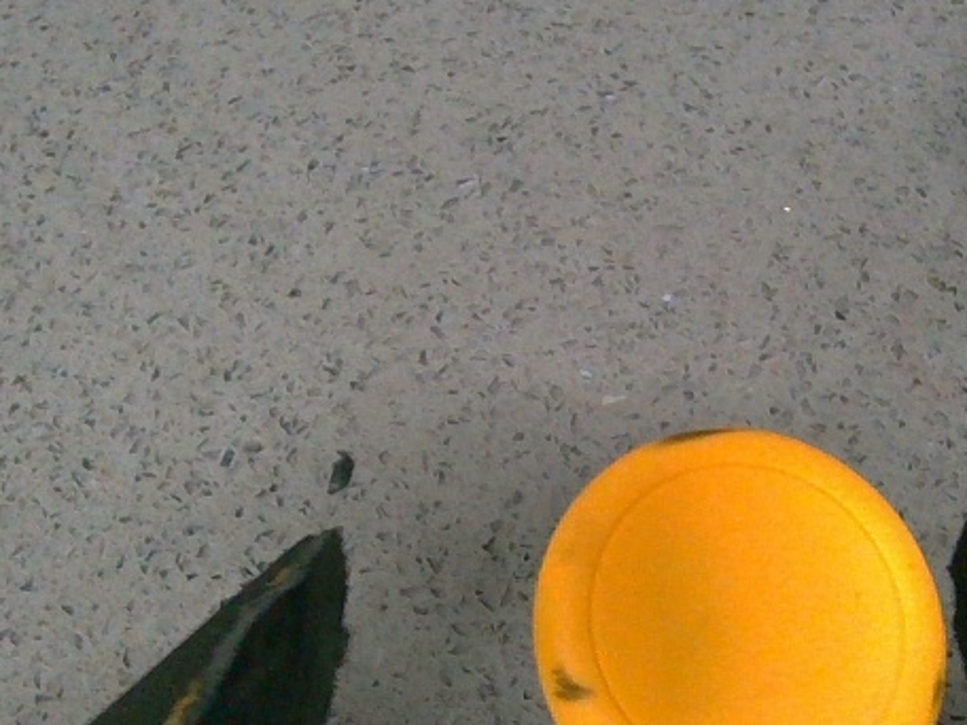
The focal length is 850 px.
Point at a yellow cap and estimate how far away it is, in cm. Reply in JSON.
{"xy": [736, 643], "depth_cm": 7.7}
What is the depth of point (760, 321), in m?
0.177
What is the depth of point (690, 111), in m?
0.204
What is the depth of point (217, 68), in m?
0.211
